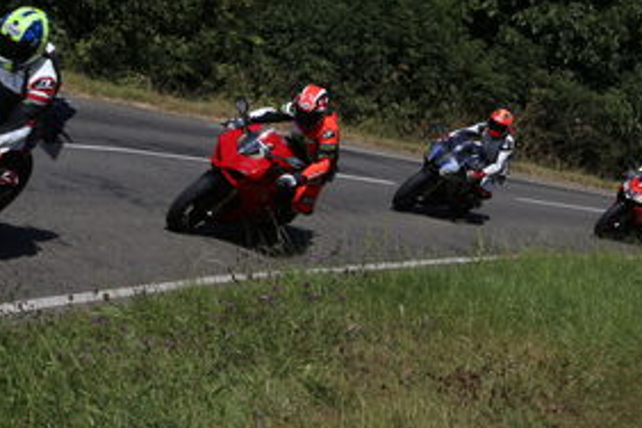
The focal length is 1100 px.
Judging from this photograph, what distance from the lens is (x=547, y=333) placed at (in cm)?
757

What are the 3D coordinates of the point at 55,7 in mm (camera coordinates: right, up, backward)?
(-5526, 4295, -22756)

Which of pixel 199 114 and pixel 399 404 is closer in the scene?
pixel 399 404

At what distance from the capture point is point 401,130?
2664cm

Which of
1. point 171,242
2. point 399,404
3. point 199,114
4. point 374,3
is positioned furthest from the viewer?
point 374,3

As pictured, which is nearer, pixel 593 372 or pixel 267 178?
pixel 593 372

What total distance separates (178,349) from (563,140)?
25.4 metres

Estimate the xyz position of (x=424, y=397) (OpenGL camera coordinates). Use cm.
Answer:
(55, -96, -584)

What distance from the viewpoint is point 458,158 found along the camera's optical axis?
13.9 meters

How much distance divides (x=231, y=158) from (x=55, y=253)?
6.38 feet

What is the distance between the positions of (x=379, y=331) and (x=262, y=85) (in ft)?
62.5

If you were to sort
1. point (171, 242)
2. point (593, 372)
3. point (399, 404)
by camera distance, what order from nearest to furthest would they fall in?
point (399, 404), point (593, 372), point (171, 242)

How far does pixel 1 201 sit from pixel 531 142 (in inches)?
923

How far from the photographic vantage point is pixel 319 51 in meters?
26.5

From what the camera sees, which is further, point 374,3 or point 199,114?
point 374,3

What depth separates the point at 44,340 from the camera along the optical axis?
5.63 meters

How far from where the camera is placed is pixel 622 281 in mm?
10370

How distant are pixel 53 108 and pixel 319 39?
62.7 feet

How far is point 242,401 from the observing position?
5317 mm

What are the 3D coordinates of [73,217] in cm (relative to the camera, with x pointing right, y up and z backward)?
(-212, -3, -946)

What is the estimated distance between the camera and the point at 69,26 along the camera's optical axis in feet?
75.6

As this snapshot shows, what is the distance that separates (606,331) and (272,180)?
3280 millimetres

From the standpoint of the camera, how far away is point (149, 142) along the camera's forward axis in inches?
569
